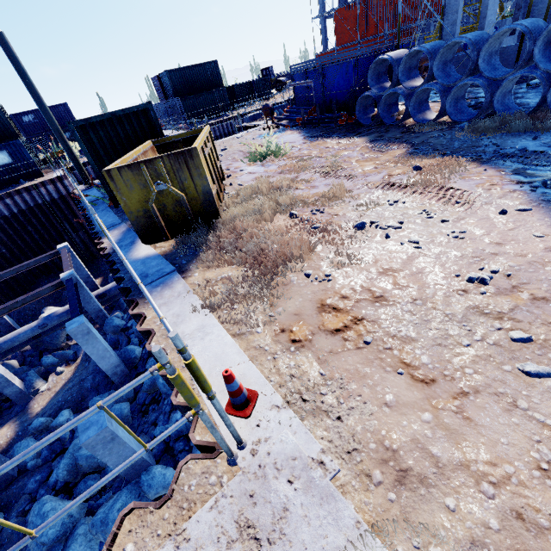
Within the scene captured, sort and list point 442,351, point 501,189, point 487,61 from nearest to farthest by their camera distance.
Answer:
point 442,351 < point 501,189 < point 487,61

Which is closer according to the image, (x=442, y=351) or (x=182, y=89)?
(x=442, y=351)

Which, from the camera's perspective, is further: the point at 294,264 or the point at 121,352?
the point at 121,352

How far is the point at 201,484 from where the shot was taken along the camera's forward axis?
7.21ft

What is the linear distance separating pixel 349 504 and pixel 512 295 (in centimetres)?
274

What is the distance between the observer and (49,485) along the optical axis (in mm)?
9453

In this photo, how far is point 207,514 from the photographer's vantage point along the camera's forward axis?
6.55 feet

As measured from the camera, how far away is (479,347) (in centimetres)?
261

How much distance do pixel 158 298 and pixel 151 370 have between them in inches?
123

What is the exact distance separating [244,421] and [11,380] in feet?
57.2

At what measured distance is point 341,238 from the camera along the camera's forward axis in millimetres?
4613

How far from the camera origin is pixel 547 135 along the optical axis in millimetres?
6590

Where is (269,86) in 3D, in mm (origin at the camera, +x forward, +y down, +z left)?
(35625, -24437, 835)

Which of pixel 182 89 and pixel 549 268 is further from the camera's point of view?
pixel 182 89

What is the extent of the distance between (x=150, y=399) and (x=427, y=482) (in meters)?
10.7

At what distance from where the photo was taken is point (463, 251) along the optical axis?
149 inches

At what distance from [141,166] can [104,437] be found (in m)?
6.17

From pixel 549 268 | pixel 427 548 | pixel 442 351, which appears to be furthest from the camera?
pixel 549 268

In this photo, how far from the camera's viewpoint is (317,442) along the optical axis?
7.30 ft

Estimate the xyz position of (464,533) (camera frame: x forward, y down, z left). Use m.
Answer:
(1.64, 1.54, -1.13)

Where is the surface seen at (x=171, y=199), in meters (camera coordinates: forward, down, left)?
(5.69, -1.57, 2.14)

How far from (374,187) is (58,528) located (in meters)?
12.3

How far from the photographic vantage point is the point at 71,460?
9.29 meters
